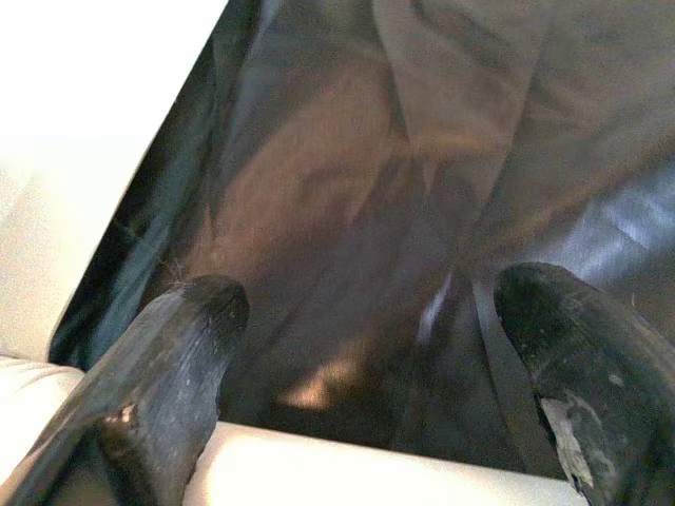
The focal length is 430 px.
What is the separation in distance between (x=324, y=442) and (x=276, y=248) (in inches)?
2.92

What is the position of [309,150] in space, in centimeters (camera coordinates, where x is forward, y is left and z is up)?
(16.3, 1.1, 3.7)

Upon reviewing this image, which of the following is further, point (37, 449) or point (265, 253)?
point (265, 253)

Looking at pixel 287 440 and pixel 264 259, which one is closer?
pixel 287 440

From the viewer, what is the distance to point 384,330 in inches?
5.18

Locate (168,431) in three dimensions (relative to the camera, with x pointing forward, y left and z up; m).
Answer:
(0.062, 0.025, -0.027)

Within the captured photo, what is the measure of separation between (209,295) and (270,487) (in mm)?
36

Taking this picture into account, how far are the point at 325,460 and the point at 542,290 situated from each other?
0.053m

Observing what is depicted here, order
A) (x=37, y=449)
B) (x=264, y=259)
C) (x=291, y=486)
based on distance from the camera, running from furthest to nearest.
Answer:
(x=264, y=259) > (x=291, y=486) > (x=37, y=449)

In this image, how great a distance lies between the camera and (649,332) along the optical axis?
0.209 ft

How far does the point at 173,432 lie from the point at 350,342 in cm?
7.2

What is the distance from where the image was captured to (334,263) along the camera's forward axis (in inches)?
5.71

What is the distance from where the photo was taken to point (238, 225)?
0.153 metres

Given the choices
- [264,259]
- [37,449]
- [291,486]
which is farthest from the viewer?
[264,259]

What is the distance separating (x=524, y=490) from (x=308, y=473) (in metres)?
0.041

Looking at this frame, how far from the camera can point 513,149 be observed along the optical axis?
16.4 centimetres

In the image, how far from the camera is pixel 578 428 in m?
0.070

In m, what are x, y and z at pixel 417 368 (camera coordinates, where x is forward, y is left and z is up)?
(0.128, -0.024, -0.036)

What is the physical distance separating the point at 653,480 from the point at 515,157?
12.6cm

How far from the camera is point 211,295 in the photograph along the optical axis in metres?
0.080

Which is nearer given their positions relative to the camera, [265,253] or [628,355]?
[628,355]

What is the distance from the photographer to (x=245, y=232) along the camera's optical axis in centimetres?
15.1

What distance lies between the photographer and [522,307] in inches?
3.52
